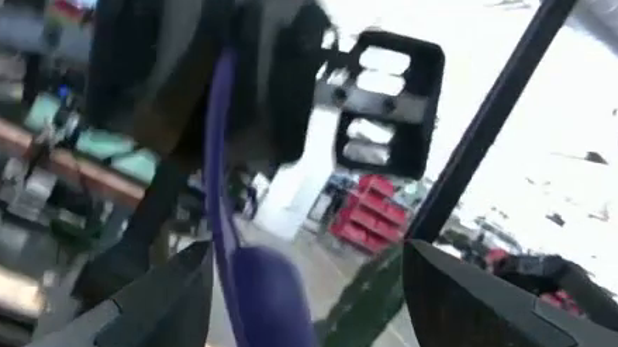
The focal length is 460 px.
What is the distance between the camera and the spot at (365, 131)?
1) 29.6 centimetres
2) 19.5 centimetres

2

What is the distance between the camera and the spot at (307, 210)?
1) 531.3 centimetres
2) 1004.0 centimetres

1

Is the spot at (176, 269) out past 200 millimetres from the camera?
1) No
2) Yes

1

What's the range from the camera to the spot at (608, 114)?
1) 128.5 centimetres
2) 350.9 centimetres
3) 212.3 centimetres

2

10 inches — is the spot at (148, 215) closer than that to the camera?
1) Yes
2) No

2

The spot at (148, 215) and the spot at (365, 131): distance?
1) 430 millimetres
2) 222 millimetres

1

